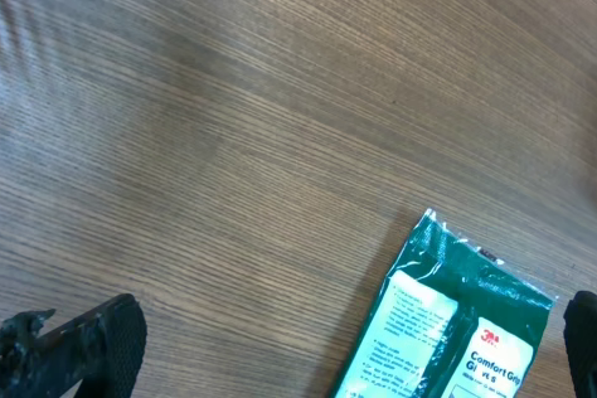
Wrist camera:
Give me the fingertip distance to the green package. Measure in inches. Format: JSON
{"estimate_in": 8.0}

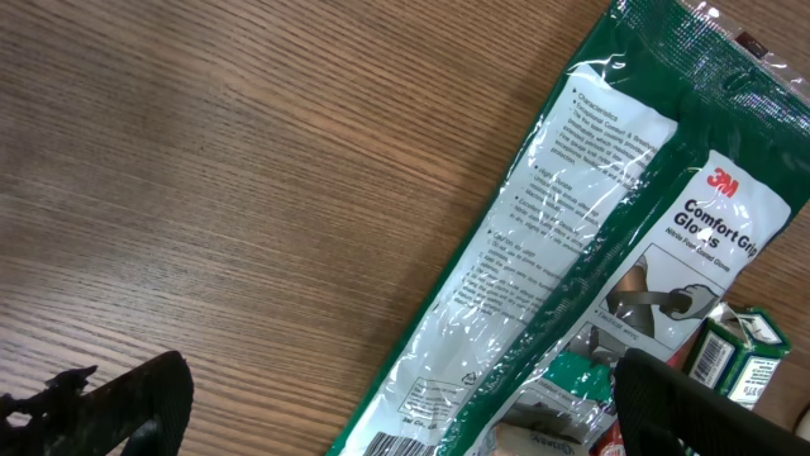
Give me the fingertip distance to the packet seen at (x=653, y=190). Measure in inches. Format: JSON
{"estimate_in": 5.8}

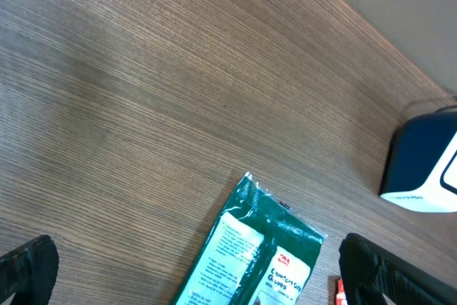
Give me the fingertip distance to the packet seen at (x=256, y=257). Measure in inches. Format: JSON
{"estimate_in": 7.9}

